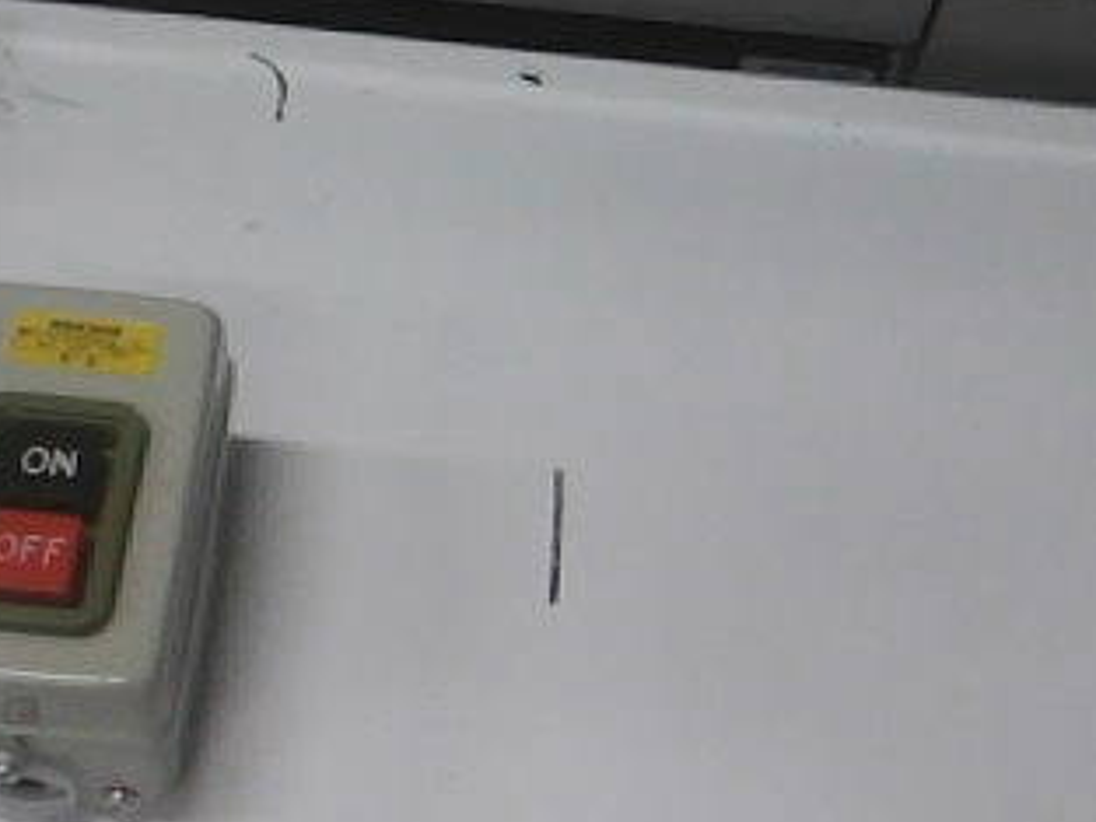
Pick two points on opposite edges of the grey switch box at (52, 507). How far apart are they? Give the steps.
True span ≈ 10.6 cm
Edges: (2, 810), (88, 293)
Apparent span = √((88 − 2)² + (810 − 293)²) = 524 px
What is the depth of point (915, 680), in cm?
37.7
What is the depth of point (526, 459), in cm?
40.4
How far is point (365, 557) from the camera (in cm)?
38.5
